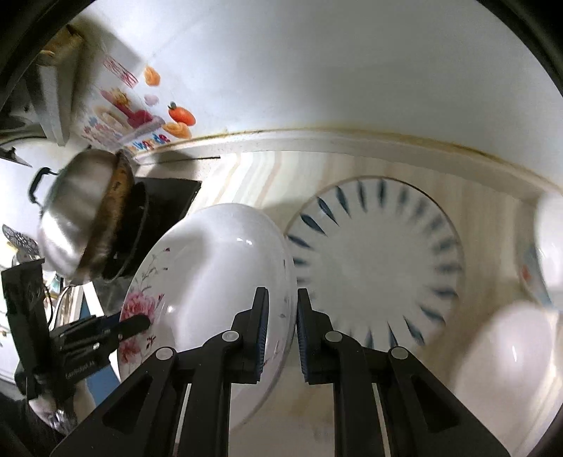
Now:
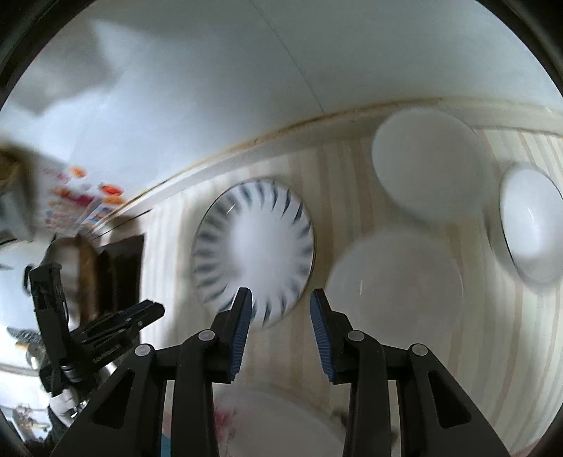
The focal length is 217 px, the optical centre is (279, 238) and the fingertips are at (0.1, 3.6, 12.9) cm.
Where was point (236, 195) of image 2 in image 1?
[368, 189]
